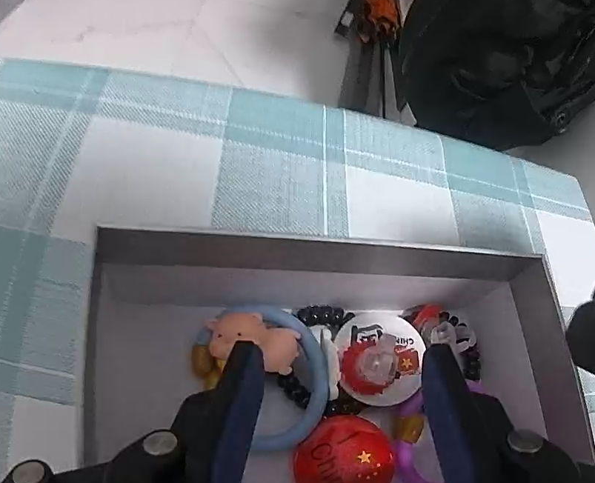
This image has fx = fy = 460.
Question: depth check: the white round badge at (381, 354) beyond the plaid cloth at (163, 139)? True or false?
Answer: False.

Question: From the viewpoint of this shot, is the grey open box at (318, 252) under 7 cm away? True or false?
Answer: False.

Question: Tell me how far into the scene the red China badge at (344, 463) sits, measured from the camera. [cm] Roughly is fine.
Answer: 16

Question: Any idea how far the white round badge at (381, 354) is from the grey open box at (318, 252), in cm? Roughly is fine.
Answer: 6

